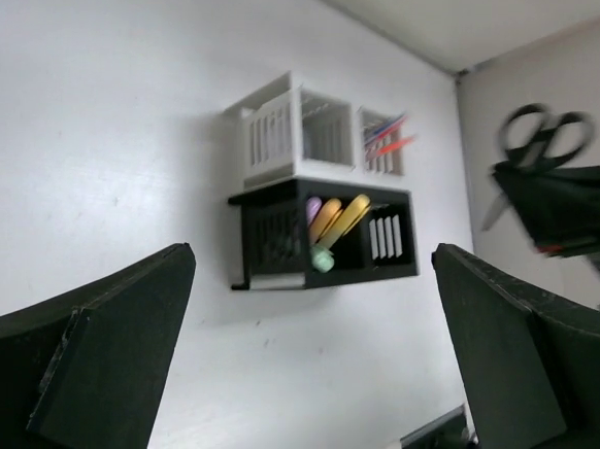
> Left or right of the claw is the yellow marker near <358, 209>?
Right, as far as I can tell.
> Tell me the distance from the camera to the black-handled scissors. (Unit: inches) Roughly is fine.
Depth: 13 in.
> Which way should the end effector shift to line up with the black-handled scissors, left or right?
Right!
> Project the fingertip-to-yellow marker near <358, 209> vector onto the approach axis: how long is it (inches)? Roughly is fine.
7 in or so.
